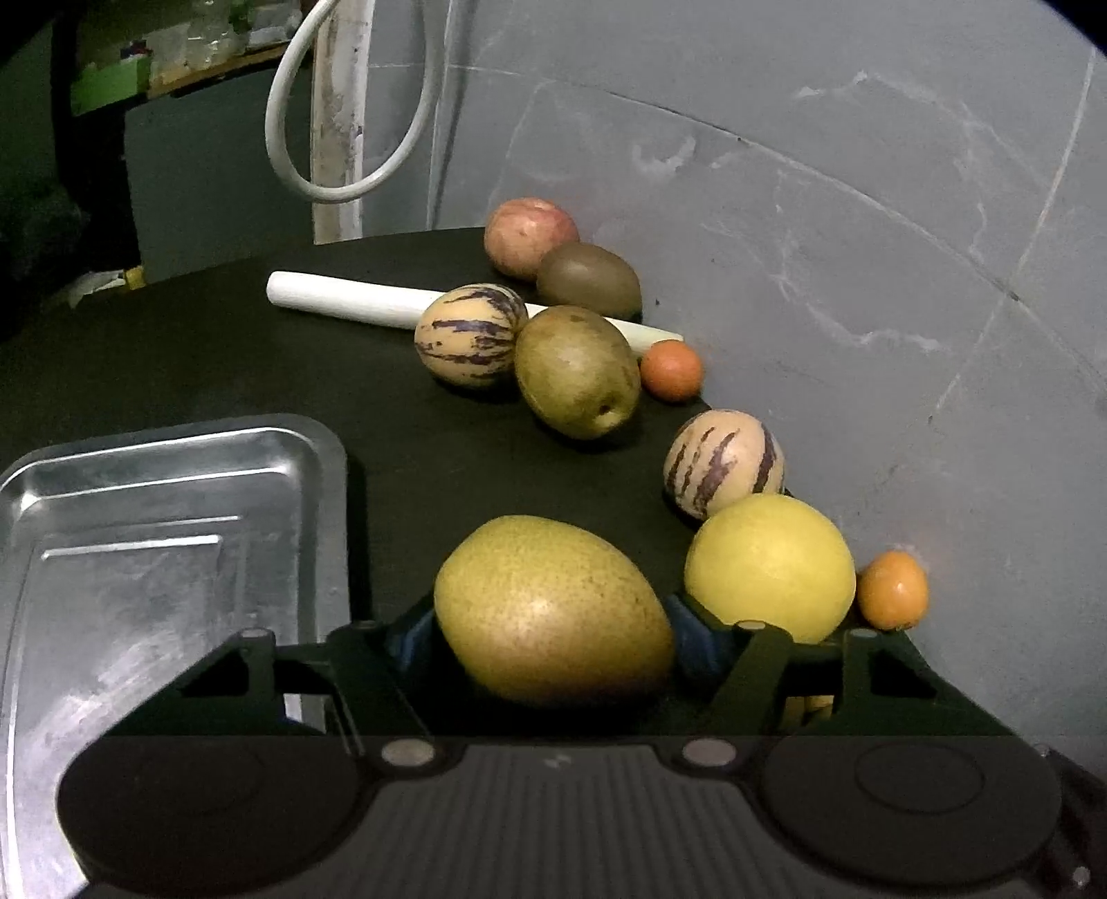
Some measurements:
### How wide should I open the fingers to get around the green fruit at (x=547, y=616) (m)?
approximately 0.061m

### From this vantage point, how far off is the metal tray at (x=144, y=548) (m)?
approximately 0.152m

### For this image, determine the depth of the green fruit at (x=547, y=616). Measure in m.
approximately 0.119m

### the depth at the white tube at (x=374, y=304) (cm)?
approximately 25.7cm

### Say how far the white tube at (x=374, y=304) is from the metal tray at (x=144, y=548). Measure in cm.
approximately 17.4cm

